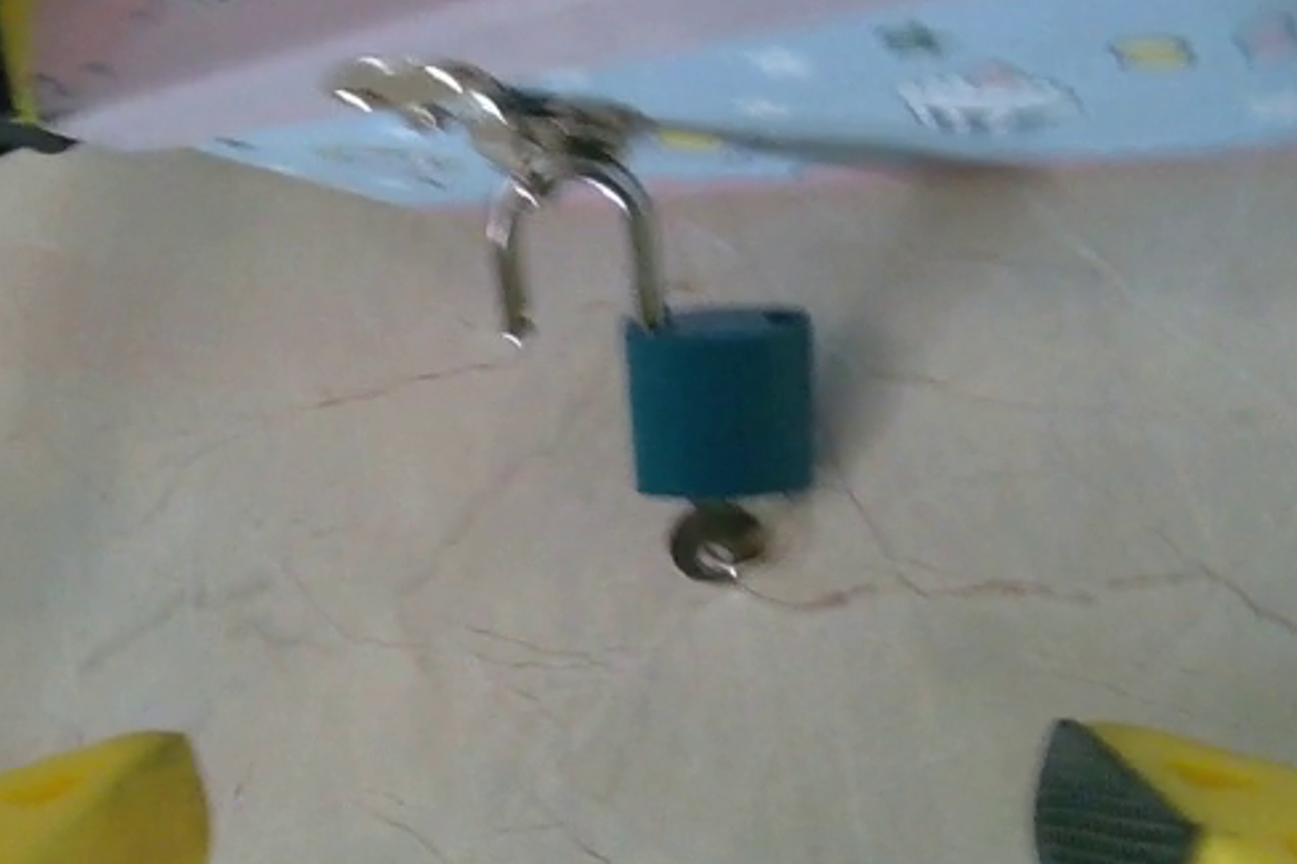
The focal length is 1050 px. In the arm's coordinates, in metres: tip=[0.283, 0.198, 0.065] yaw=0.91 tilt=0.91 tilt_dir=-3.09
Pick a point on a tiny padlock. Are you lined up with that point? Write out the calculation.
Tiny padlock: pixel (718, 373)
Spot straight below the gripper: (902, 718)
Gap right in the image ≈ -0.010 m
Gap up in the image ≈ 0.043 m
Image right, in the arm's axes = (cos(yaw), sin(yaw)) = (cos(0.91), sin(0.91)) = (0.614, 0.790)
Image up, in the arm's axes = (-sin(yaw), cos(yaw)) = (-0.790, 0.614)
Move = gap right × image right + gap up × image up = -0.010 × (0.614, 0.790) + 0.043 × (-0.790, 0.614) = (-0.040, 0.019) m
Target = tip + move = (0.283, 0.198) + (-0.040, 0.019) = (0.243, 0.217) m
Distance to move = √((-0.040)² + 0.019²) = 0.044 m
Lined up (within 0.02 m)? 0.044 ≥ 0.02, so no
